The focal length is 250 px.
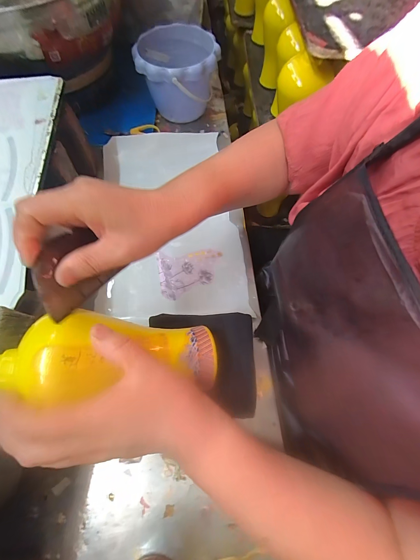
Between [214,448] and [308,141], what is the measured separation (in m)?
0.305

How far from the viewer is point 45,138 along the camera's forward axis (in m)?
0.339

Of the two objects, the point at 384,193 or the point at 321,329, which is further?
the point at 321,329

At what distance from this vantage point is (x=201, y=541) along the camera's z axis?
282 millimetres

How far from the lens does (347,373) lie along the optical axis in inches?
8.47

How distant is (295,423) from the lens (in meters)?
0.310

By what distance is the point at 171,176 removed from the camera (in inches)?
20.79

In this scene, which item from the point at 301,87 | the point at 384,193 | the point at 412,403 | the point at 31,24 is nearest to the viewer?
the point at 412,403

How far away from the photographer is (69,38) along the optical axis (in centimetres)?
39.9

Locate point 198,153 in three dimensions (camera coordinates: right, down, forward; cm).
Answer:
(-2.4, -26.3, 52.7)

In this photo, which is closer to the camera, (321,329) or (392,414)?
(392,414)

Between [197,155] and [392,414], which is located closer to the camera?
[392,414]

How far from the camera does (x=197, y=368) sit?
0.811 feet

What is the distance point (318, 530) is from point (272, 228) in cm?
71.2

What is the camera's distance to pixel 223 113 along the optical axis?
557 millimetres

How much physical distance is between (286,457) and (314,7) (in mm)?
667

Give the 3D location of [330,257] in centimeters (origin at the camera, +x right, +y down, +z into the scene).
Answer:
(10.3, -1.9, 21.6)

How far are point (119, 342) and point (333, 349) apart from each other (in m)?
0.183

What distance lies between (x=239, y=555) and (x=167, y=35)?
0.800m

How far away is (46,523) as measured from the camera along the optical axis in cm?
28.9

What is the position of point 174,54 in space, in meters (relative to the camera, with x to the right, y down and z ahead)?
(-0.072, -0.455, 0.511)

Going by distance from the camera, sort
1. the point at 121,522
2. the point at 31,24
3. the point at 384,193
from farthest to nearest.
the point at 31,24 > the point at 121,522 > the point at 384,193

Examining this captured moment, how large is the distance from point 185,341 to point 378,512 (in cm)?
21.6
